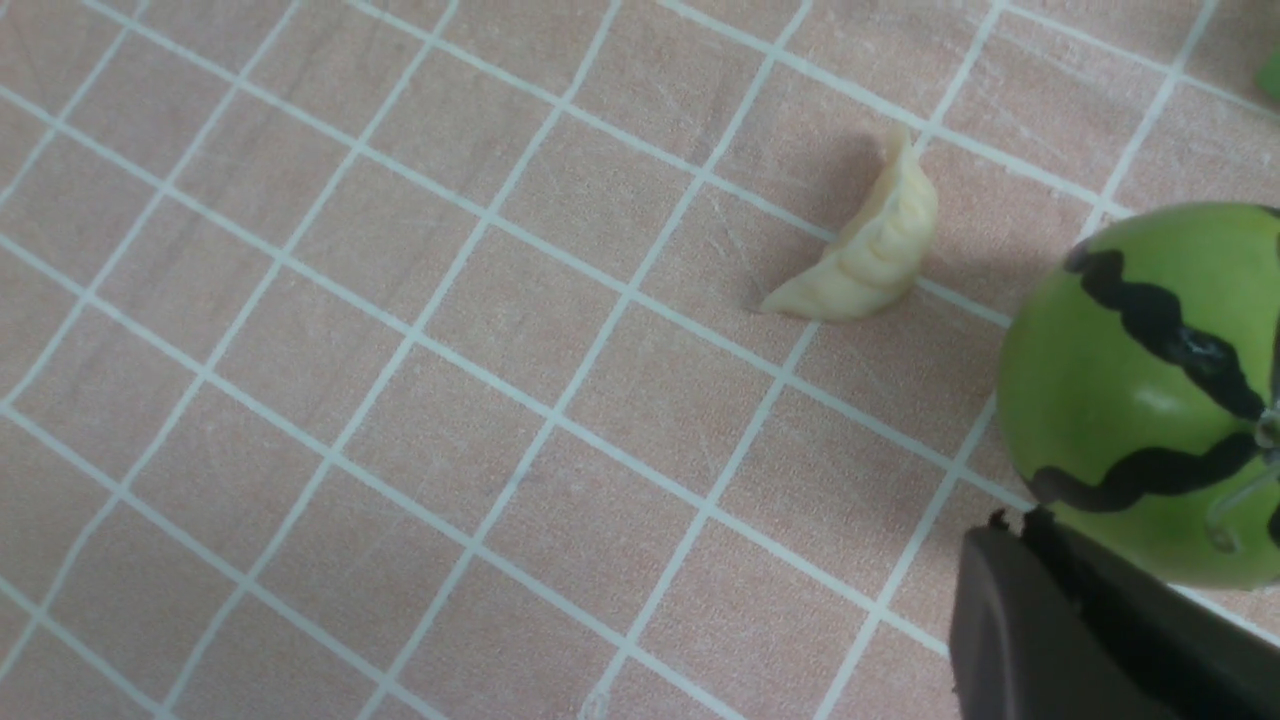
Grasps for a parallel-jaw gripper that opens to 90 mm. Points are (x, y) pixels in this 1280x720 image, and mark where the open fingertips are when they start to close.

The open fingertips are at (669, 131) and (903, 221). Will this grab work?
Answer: No

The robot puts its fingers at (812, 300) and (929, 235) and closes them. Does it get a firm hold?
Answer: No

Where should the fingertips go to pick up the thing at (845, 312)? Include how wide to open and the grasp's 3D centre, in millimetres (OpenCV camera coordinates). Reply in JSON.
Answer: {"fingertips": [[810, 209], [947, 311]], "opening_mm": 44, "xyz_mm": [56, -30, 234]}

